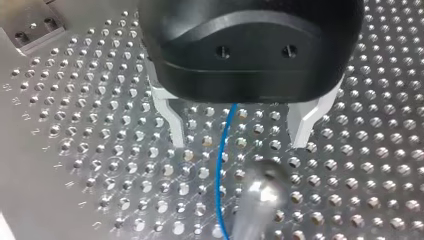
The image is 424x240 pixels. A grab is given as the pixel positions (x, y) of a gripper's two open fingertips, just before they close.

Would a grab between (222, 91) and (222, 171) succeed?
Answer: No

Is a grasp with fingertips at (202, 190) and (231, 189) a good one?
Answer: Yes

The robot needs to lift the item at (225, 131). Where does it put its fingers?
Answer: [[194, 162], [247, 97]]

